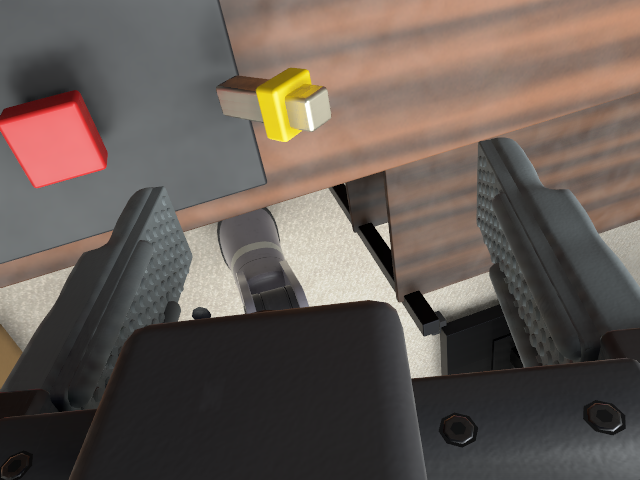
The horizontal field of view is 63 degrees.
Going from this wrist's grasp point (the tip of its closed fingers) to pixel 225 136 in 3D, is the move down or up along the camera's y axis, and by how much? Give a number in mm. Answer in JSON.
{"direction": "up", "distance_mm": 44}

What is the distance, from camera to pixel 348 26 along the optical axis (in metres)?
0.345

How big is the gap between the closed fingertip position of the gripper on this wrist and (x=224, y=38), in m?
0.135

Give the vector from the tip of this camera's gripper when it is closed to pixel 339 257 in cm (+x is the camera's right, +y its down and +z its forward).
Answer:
(5.3, 6.0, 127.1)

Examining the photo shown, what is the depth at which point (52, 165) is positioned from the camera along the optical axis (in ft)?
0.765

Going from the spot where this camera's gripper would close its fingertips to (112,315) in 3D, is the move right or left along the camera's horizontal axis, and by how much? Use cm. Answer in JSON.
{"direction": "left", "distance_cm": 4.6}

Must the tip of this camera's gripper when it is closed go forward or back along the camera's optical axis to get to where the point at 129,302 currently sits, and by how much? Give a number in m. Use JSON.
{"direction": "back", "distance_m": 0.040}

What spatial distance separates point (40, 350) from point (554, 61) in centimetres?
41.9

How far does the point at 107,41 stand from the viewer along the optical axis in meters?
0.236

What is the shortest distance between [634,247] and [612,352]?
2001mm

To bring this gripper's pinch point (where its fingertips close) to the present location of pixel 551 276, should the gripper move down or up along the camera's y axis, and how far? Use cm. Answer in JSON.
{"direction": "down", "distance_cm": 1.8}

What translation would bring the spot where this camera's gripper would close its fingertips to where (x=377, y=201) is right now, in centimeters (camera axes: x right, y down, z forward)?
(9.1, -5.1, 67.6)

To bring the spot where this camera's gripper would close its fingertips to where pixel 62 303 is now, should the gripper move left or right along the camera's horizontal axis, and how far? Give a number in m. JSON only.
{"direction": "left", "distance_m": 0.059}

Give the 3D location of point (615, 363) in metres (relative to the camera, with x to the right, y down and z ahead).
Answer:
(0.040, 0.017, 0.070)

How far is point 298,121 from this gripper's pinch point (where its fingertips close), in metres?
0.069

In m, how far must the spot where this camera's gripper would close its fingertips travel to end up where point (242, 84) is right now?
0.100

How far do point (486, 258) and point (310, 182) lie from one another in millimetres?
399

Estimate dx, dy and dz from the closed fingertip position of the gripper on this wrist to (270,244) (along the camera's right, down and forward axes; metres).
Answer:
(-0.101, 0.020, 0.882)

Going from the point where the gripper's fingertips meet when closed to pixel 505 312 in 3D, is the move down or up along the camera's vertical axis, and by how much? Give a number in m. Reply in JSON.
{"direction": "down", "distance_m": 0.029}

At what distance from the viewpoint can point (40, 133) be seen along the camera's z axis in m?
0.224
